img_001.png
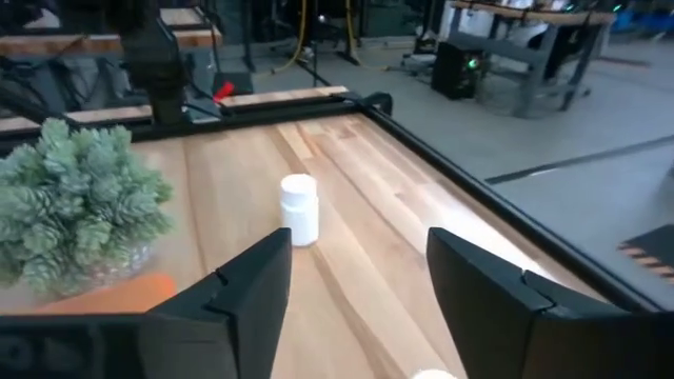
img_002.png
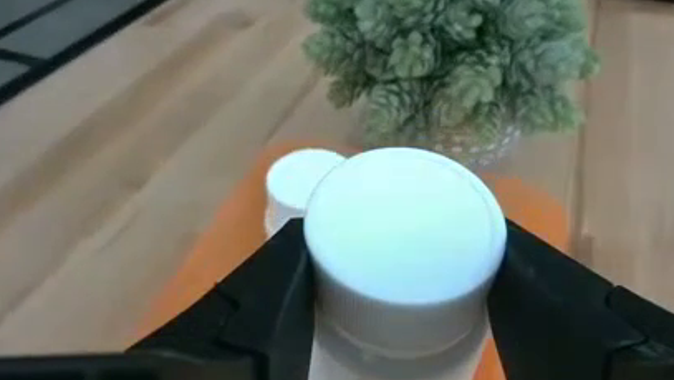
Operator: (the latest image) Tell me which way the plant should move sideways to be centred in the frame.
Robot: left
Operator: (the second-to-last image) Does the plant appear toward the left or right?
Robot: left
